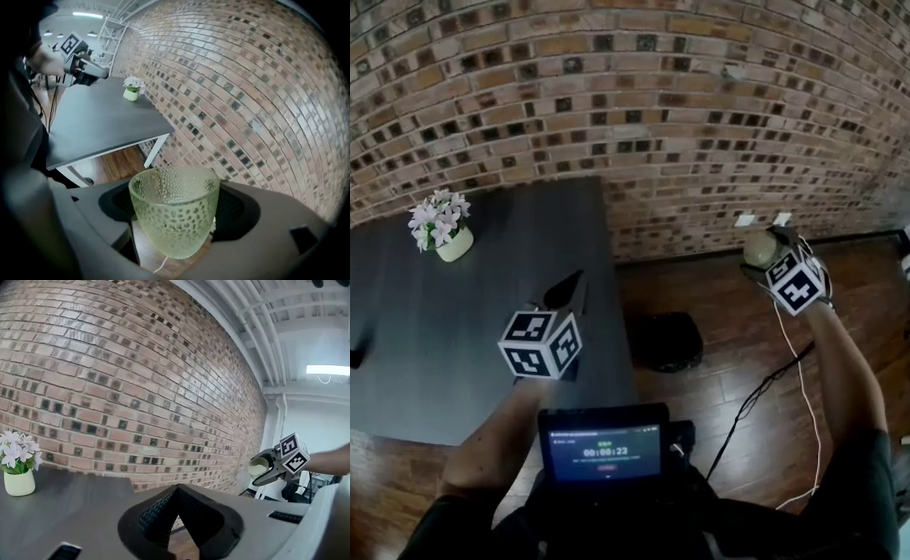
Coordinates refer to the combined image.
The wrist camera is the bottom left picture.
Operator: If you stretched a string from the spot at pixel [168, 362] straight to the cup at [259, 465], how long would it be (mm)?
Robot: 704
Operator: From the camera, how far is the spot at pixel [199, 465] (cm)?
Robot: 84.2
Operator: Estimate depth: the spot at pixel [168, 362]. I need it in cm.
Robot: 61.8
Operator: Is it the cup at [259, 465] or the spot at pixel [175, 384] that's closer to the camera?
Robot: cup at [259, 465]
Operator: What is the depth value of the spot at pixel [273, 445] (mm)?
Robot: 1763
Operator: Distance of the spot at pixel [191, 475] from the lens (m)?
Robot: 0.803
